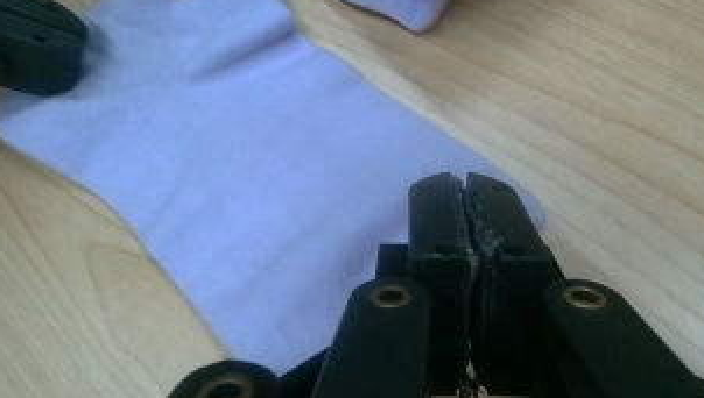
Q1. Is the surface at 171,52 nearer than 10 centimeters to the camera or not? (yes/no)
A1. no

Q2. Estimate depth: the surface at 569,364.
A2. 6 centimeters

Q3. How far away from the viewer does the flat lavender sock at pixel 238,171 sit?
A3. 16 centimeters

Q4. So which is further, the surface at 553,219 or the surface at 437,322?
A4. the surface at 553,219

